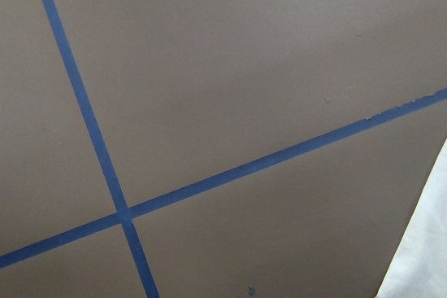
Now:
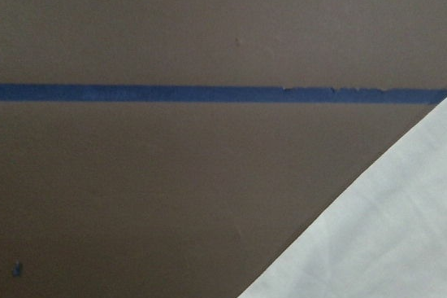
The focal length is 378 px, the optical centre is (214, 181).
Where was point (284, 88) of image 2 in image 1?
[367, 119]
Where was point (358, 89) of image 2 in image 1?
[414, 101]
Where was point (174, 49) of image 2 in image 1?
[291, 121]
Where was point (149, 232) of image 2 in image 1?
[320, 240]
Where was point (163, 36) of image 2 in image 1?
[281, 115]
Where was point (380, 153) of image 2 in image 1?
[445, 137]
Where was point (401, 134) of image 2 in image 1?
out of view
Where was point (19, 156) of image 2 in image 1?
[226, 221]
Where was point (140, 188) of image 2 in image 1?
[303, 215]
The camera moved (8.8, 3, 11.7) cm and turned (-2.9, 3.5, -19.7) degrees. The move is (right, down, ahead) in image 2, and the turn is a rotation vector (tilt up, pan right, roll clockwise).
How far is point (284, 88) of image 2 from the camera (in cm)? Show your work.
Match in image 1: (367, 119)
Lens distortion: small
Without the rotation = (367, 119) rotated by (2.9, -3.5, 19.7) degrees = (357, 152)
Parallax in x = 357 - 284 = 73 px
Pixels from centre = 357 - 214 = 143 px
Depth = (focal length * move right - pixels from centre * move ahead) / parallax = (378 * 8.8 - 143 * 11.7) / 73 = (3326.4 - 1673.1) / 73 = 1653.3 / 73 = 22.6 cm
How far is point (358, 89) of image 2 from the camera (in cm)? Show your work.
Match in image 1: (414, 101)
Lens distortion: small
Without the rotation = (414, 101) rotated by (2.9, -3.5, 19.7) degrees = (405, 151)
Parallax in y = 151 - 89 = 62 px
Pixels from centre = 151 - 181 = -30 px
Depth = (focal length * move down - pixels from centre * move ahead) / parallax = (378 * 3 - (-30) * 11.7) / 62 = (1134 - (-351)) / 62 = 1485 / 62 = 24.0 cm
